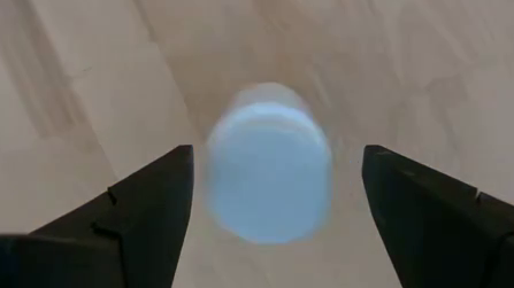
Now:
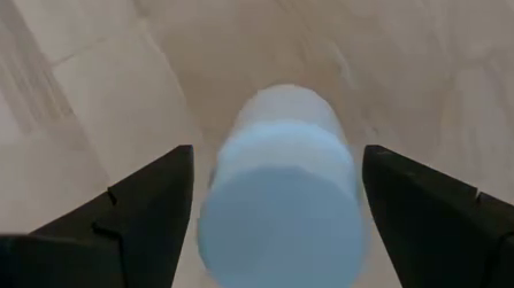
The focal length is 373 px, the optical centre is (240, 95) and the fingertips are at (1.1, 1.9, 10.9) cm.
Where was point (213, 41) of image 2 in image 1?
[213, 64]
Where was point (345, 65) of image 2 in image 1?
[322, 90]
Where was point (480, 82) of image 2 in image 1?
[426, 103]
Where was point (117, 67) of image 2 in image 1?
[130, 82]
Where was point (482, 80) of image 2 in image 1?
[428, 102]
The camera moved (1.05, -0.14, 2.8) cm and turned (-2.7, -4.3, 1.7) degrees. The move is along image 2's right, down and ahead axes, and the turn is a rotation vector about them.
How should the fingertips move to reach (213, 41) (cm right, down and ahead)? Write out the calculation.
In image 1: (213, 64)
Lens distortion: small
Without the rotation = (213, 64) rotated by (2.7, 4.3, -1.7) degrees = (240, 47)
Parallax in x = 240 - 213 = 27 px
Pixels from centre = 240 - 240 = 0 px
Depth = (focal length * move right - pixels from centre * move ahead) / parallax = (373 * 1.05 - 0 * 2.8) / 27 = (391.65 - 0) / 27 = 391.65 / 27 = 14.5 cm
Right of the camera = (x - centre x) * depth / focal length = (213 - 240) * 14.5 / 373 = -1.0 cm
Down from the camera = (y - centre y) * depth / focal length = (41 - 95) * 14.5 / 373 = -2.1 cm
From the fingertips = (right, down, depth) - fingertips = (-1.0, -2.1, 14.5) - (1.1, 1.9, 10.9) = (-2.1, -4.0, 3.6) cm
Between the fingers? no
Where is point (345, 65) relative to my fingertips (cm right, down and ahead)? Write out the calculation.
In image 1: (322, 90)
Lens distortion: small
Without the rotation = (322, 90) rotated by (2.7, 4.3, -1.7) degrees = (352, 69)
Parallax in x = 352 - 345 = 7 px, too small to triangulate
Depth: about 13.5 cm
Right of the camera = (x - centre x) * depth / focal length = (345 - 240) * 13.5 / 373 = 3.8 cm
Down from the camera = (y - centre y) * depth / focal length = (65 - 95) * 13.5 / 373 = -1.1 cm
From the fingertips = (right, down, depth) - fingertips = (3.8, -1.1, 13.5) - (1.1, 1.9, 10.9) = (2.7, -3.0, 2.6) cm
Between the fingers? no
